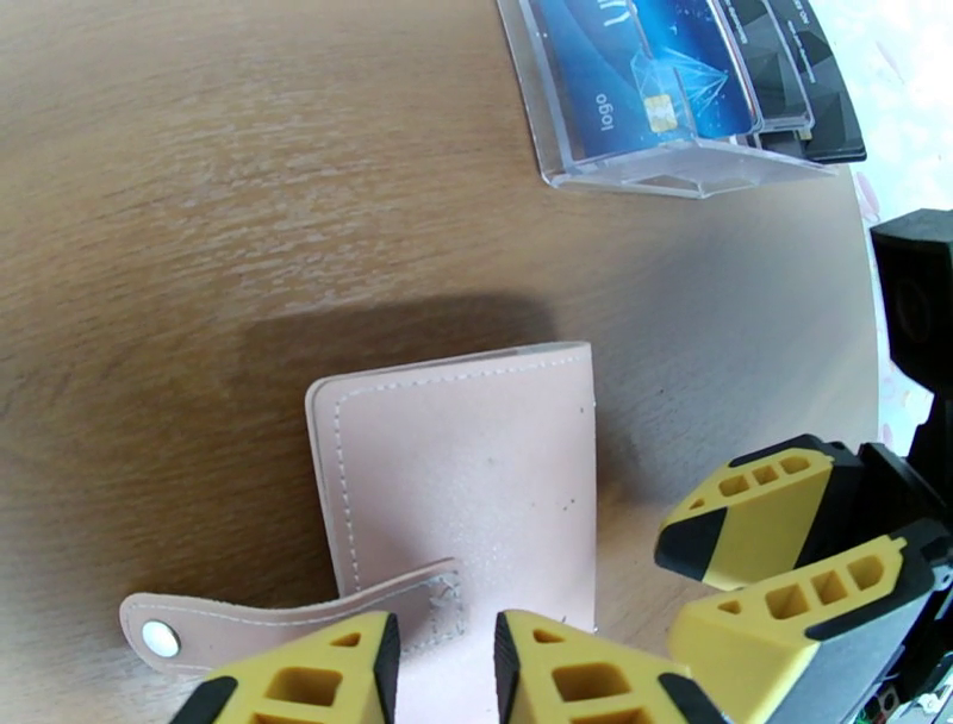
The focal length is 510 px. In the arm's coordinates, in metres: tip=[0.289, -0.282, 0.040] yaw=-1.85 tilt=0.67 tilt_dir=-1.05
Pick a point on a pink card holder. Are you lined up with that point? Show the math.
Pink card holder: at (454, 466)
Spot straight below the gripper: (435, 596)
Error right in the image ≈ 0.005 m
Error up in the image ≈ 0.029 m
Image right, in the arm's axes = (cos(yaw), sin(yaw)) = (cos(-1.85), sin(-1.85)) = (-0.276, -0.961)
Image up, in the arm's axes = (-sin(yaw), cos(yaw)) = (0.961, -0.276)
Move = error right * image right + error up * image up = 0.005 * (-0.276, -0.961) + 0.029 * (0.961, -0.276) = (0.026, -0.013) m
Goal = tip + move = (0.289, -0.282) + (0.026, -0.013) = (0.315, -0.295) m
Distance to move = sqrt(0.026^2 + (-0.013)^2) = 0.029 m
Lined up (within 0.02 m)? 0.029 >= 0.02, so no
